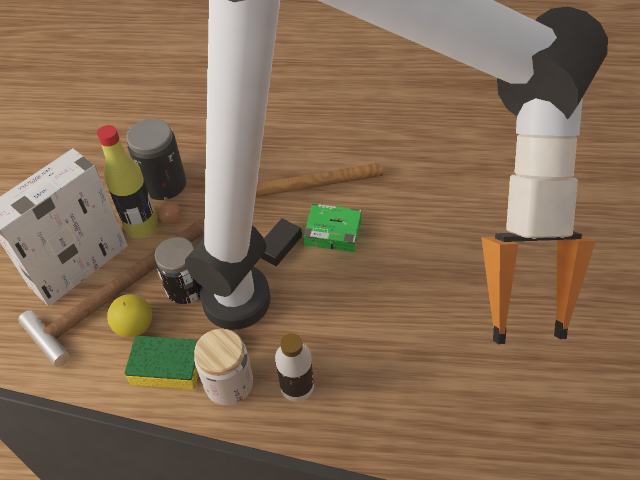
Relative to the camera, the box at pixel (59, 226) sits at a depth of 110.6 cm.
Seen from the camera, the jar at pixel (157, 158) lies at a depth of 122.9 cm.
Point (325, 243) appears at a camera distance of 122.7 cm.
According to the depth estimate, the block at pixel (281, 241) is 121.9 cm from the camera.
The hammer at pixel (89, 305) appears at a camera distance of 115.6 cm.
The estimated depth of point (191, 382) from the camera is 106.5 cm.
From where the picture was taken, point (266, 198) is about 131.3 cm away.
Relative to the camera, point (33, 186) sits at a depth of 107.0 cm.
